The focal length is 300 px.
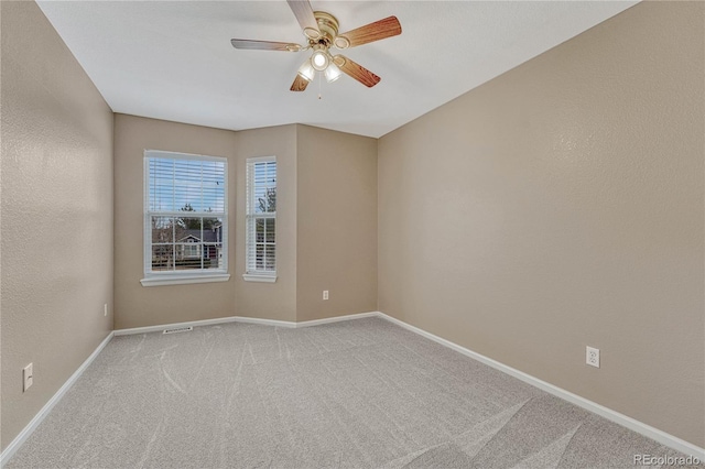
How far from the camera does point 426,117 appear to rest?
3.52 meters

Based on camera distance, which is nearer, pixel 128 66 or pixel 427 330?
pixel 128 66

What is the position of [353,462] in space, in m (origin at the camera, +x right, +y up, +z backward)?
(0.00, -1.20, -1.60)

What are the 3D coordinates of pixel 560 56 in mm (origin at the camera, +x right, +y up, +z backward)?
(1525, 1307, -2229)

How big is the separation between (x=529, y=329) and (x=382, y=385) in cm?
127

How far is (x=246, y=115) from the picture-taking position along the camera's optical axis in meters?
3.58

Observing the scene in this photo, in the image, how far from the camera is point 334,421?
1.95 meters

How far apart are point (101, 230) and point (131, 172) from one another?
2.84 ft

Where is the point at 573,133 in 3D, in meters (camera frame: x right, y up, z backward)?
(1.57, 0.72, -2.16)

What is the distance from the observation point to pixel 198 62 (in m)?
2.47

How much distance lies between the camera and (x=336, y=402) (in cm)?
217

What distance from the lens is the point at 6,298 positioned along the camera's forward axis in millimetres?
1624

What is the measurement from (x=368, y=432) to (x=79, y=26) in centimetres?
327

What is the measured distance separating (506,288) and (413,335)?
137cm

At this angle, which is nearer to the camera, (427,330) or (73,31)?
(73,31)

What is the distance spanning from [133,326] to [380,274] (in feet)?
10.3

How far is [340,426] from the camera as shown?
6.23 feet

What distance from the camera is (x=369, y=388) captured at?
2367mm

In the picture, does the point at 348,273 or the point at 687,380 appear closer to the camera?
the point at 687,380

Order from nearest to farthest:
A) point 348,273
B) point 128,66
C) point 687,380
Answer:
point 687,380 < point 128,66 < point 348,273

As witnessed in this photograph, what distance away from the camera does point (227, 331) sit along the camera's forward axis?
12.1 ft

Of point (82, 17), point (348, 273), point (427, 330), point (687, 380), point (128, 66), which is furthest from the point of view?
point (348, 273)

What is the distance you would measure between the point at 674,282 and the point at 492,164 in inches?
58.3
